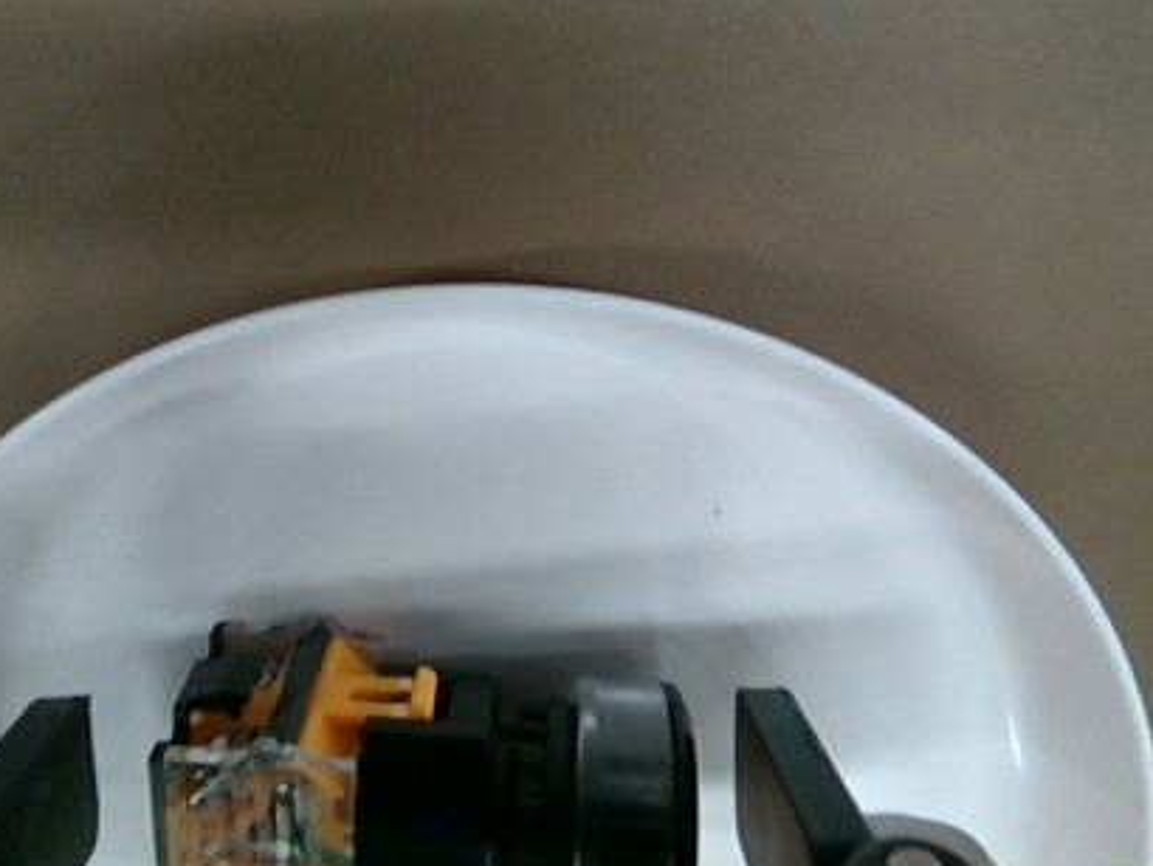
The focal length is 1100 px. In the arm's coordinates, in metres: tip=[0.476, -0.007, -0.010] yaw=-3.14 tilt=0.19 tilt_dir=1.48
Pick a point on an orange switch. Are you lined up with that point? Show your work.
Orange switch: pixel (396, 833)
Where the gripper would land: (413, 711)
Gap right in the image ≈ 0.000 m
Gap up in the image ≈ 0.008 m, after correcting for the viewing angle (in raw pixels, the point is below the landing spot)
Image right, in the arm's axes = (cos(yaw), sin(yaw)) = (cos(-3.14), sin(-3.14)) = (-1.000, -0.002)
Image up, in the arm's axes = (-sin(yaw), cos(yaw)) = (0.002, -1.000)
Move = gap right · image right + gap up · image up = 0.000 · (-1.000, -0.002) + 0.008 · (0.002, -1.000) = (0.000, -0.008) m
New position = tip + move = (0.476, -0.007) + (0.000, -0.008) = (0.476, -0.015) m
Distance to move = √(0.000² + (-0.008)²) = 0.008 m
Lined up (within 0.02 m)? 0.008 < 0.02, so yes
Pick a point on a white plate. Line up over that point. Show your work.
White plate: pixel (480, 452)
Where the gripper would land: (413, 711)
Gap right in the image ≈ 0.010 m
Gap up in the image ≈ 0.045 m
Image right, in the arm's axes = (cos(yaw), sin(yaw)) = (cos(-3.14), sin(-3.14)) = (-1.000, -0.002)
Image up, in the arm's axes = (-sin(yaw), cos(yaw)) = (0.002, -1.000)
Move = gap right · image right + gap up · image up = 0.010 · (-1.000, -0.002) + 0.045 · (0.002, -1.000) = (-0.010, -0.045) m
New position = tip + move = (0.476, -0.007) + (-0.010, -0.045) = (0.466, -0.052) m
Distance to move = √((-0.010)² + (-0.045)²) = 0.046 m
Lined up to begin with (within 0.02 m)? 0.046 ≥ 0.02, so no
